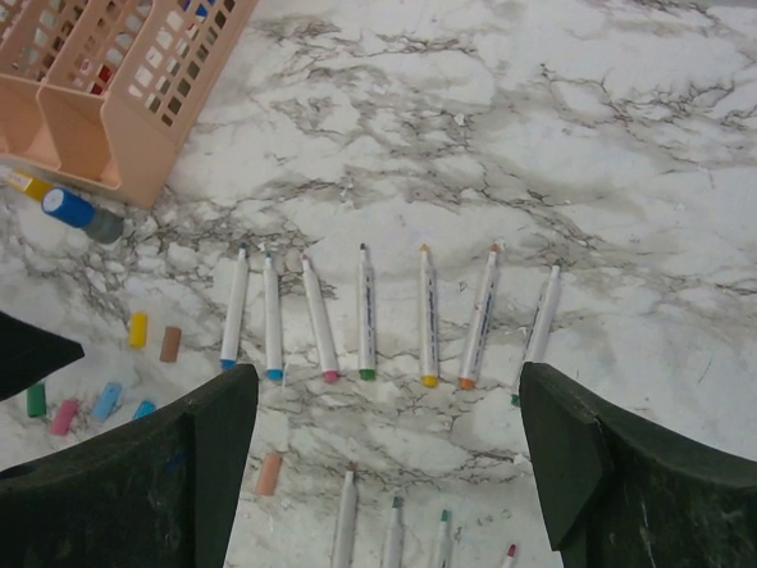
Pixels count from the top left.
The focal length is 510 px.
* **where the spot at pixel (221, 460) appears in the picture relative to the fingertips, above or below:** below
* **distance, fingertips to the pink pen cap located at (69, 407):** 431 mm
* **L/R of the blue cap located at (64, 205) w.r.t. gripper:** left
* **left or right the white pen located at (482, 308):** right
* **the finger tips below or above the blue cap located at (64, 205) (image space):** below
